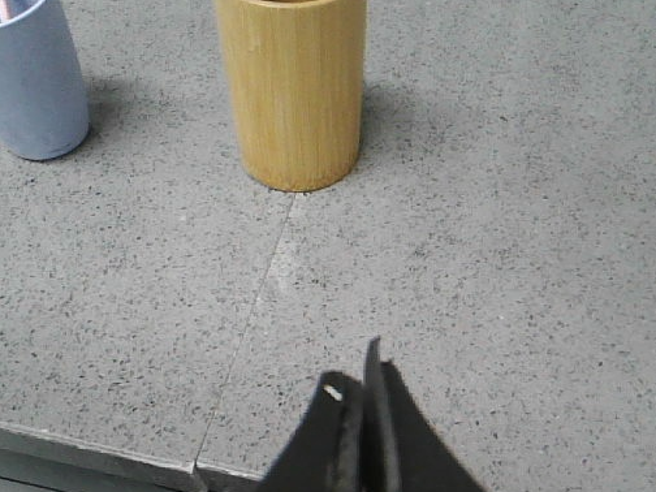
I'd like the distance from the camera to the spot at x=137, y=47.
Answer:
498 mm or so.
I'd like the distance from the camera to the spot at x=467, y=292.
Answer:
359 mm or so.
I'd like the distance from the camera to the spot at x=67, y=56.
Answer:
383 mm or so.
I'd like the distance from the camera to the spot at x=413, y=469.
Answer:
80 mm or so.
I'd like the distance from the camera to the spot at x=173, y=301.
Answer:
358 mm or so.
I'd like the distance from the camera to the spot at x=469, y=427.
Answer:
312 mm or so.
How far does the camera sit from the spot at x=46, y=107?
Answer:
The camera is 388 mm from the spot at x=46, y=107.
